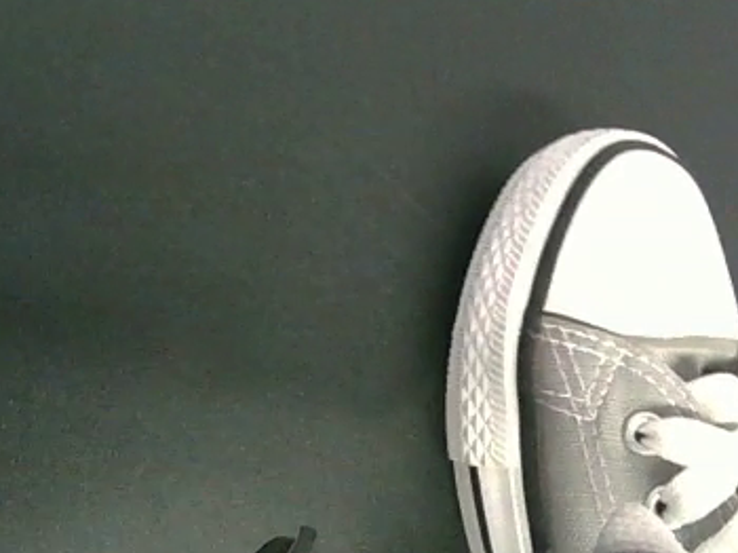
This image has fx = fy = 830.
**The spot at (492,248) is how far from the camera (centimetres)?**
Approximately 19.2 centimetres

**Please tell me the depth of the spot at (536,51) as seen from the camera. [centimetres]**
Approximately 23.8 centimetres

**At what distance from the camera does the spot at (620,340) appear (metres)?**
Approximately 0.182 metres

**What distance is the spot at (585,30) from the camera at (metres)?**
Approximately 0.251 metres

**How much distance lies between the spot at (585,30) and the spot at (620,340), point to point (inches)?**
Approximately 4.5 inches

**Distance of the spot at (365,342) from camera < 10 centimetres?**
No

